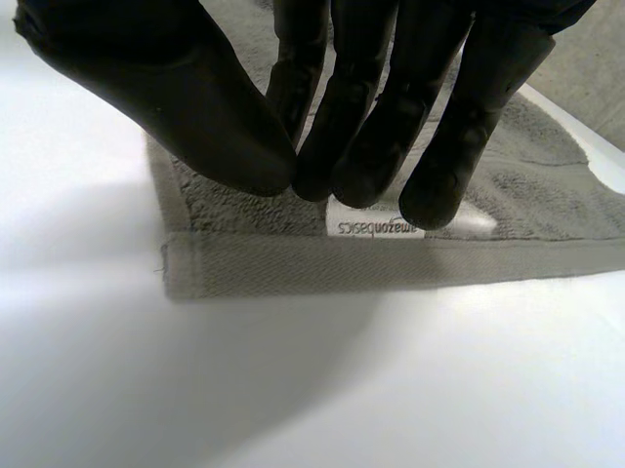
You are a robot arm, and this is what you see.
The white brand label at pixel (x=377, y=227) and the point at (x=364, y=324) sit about 4.2 centimetres from each other.
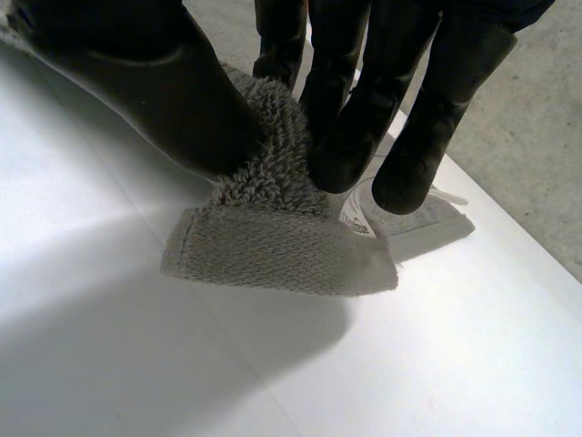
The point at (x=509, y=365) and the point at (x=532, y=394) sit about 2.1 centimetres from each other.
